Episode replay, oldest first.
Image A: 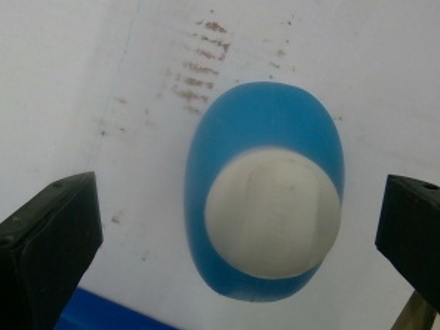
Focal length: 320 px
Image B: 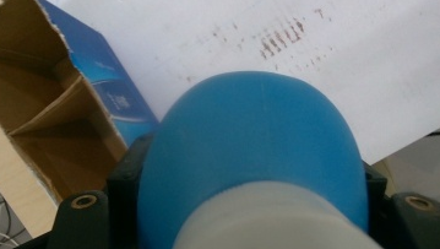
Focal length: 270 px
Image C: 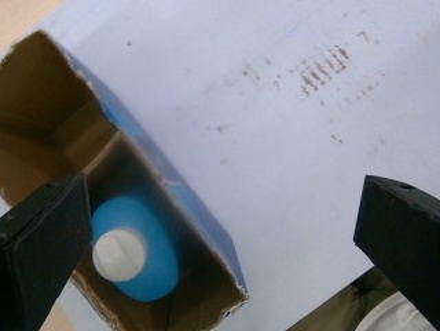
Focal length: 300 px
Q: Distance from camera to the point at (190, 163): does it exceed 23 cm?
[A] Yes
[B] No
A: A
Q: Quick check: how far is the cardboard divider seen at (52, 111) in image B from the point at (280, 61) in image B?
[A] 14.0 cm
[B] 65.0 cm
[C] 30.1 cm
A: C
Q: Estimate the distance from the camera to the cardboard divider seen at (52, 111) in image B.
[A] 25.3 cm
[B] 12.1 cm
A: A
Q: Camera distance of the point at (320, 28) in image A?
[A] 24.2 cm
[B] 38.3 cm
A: A
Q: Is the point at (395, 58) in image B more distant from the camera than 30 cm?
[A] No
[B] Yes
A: B
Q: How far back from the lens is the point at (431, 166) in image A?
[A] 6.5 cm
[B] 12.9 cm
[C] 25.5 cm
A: C
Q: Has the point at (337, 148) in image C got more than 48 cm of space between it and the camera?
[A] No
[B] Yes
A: A
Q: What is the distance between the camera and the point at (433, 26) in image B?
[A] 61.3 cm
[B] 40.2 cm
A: B
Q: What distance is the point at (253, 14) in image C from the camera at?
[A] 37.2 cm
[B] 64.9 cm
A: A
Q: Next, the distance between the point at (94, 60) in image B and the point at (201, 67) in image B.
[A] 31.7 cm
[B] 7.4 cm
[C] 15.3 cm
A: C
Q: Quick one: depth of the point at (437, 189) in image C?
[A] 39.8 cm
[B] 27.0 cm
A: A
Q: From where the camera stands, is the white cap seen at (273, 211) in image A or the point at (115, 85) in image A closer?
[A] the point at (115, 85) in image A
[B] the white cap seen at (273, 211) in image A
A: B
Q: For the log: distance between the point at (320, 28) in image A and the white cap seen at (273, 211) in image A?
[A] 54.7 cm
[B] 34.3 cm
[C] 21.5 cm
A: C
